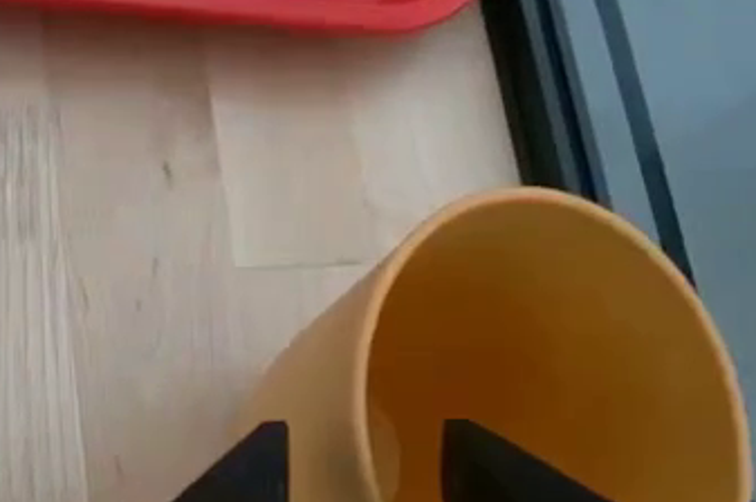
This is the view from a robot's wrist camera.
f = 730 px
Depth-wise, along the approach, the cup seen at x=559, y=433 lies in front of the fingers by 4 centimeters.
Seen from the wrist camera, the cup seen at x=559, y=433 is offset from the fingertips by 5 centimeters to the right.
